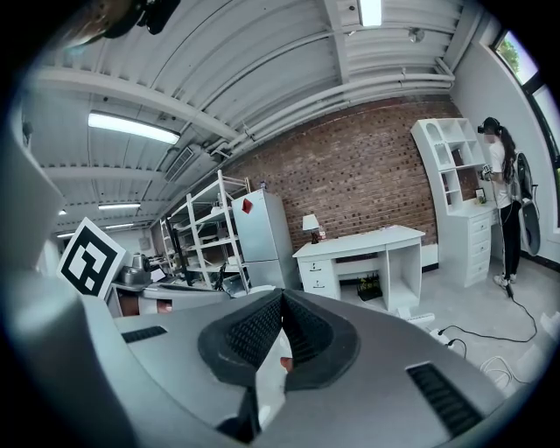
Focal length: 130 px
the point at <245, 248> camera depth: 65 in
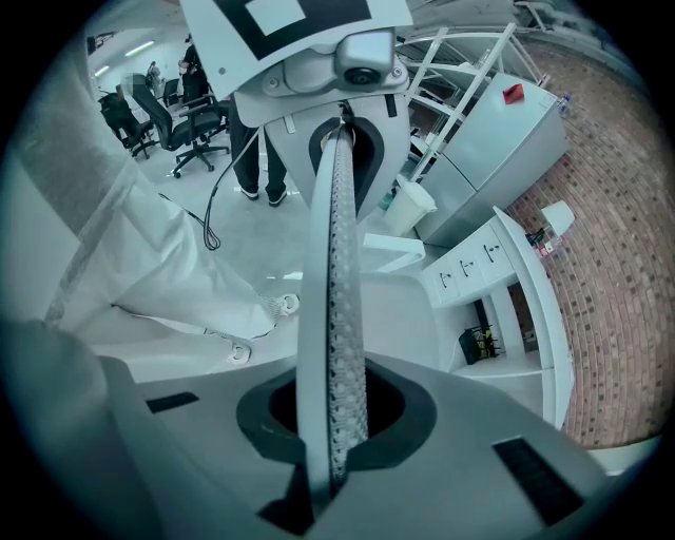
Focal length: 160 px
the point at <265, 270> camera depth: 35 in
